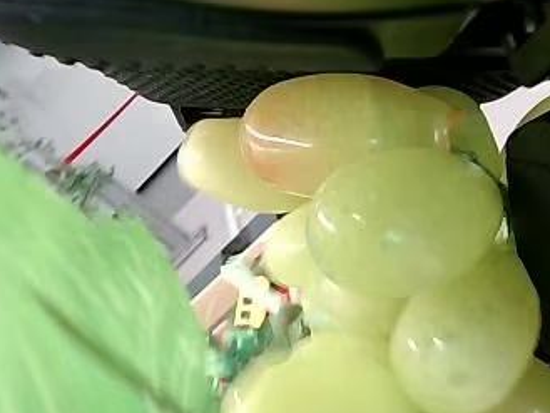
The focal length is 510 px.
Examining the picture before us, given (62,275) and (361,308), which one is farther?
(62,275)

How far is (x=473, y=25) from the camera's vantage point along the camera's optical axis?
0.069 metres

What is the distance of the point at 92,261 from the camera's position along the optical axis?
17.7 centimetres

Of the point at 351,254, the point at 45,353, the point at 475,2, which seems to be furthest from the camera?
the point at 45,353

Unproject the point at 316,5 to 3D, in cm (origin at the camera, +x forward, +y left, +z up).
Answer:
(6.5, -0.5, 2.4)

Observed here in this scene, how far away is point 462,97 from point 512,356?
53 millimetres

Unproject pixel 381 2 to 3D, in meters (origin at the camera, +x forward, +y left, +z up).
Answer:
(0.062, -0.013, 0.024)

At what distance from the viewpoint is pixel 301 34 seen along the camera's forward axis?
2.75 inches

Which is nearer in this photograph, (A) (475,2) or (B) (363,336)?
(A) (475,2)

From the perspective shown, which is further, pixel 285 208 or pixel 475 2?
pixel 285 208

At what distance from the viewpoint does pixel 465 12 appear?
0.065 meters

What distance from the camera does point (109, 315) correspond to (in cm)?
17.0

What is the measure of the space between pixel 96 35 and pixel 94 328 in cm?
11.5

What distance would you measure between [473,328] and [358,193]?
0.114 ft

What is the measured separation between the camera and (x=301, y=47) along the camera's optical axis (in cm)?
7.2

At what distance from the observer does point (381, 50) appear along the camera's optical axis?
2.80 inches

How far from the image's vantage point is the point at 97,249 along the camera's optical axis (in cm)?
18.0

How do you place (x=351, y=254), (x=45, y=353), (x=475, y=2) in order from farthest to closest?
(x=45, y=353), (x=351, y=254), (x=475, y=2)

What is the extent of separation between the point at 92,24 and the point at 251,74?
0.024m

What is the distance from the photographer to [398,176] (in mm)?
89

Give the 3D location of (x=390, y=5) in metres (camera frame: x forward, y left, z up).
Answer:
(0.063, -0.014, 0.024)

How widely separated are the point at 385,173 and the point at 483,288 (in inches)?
1.24

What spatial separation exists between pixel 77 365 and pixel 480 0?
145 mm
